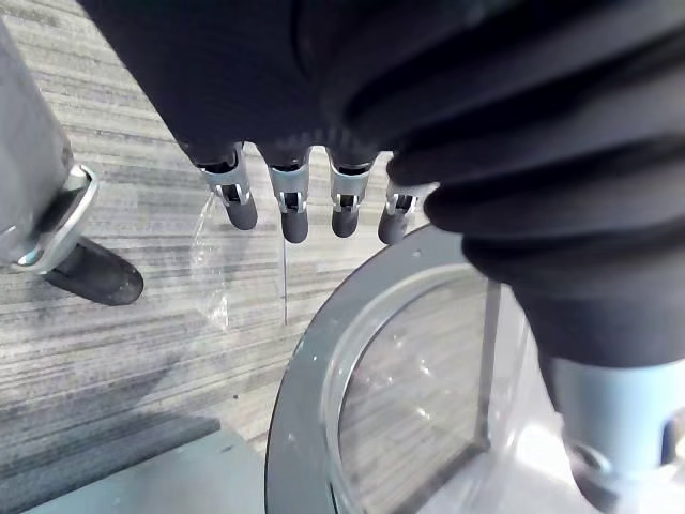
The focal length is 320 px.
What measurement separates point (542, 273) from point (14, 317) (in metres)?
0.58

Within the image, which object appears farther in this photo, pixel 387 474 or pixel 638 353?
pixel 387 474

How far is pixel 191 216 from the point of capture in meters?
0.53

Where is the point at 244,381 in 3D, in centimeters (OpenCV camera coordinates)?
(-21.0, 22.4, 63.8)

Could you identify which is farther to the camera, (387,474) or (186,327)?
(186,327)

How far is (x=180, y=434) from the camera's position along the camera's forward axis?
55.6 cm

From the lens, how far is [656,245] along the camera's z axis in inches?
2.12

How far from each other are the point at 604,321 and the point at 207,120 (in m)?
0.10

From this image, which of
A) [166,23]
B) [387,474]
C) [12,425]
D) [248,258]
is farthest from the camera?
[248,258]

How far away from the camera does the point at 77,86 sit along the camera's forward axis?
0.42 m

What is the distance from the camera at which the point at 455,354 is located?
202mm

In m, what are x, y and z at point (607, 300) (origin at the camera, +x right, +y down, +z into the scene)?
(0.047, 0.006, 0.059)

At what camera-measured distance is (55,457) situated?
0.44 m

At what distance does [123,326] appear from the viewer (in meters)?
0.49

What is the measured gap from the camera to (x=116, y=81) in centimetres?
44.4

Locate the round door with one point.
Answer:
(322, 429)

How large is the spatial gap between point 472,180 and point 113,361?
1.941ft

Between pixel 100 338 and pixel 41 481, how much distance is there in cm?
19.4
